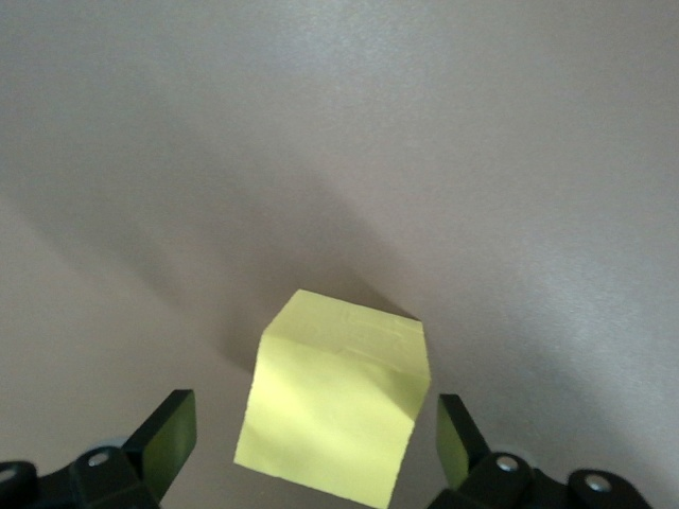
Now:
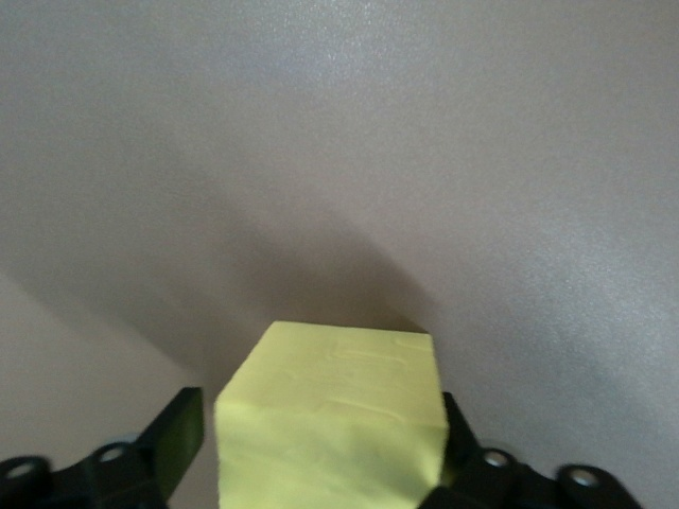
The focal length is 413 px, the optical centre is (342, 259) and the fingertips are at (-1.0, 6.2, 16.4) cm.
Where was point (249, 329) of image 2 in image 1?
[256, 319]
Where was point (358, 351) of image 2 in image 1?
[365, 322]
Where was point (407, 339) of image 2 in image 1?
[404, 322]
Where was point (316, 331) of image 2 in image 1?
[333, 302]
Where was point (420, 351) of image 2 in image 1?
[414, 332]
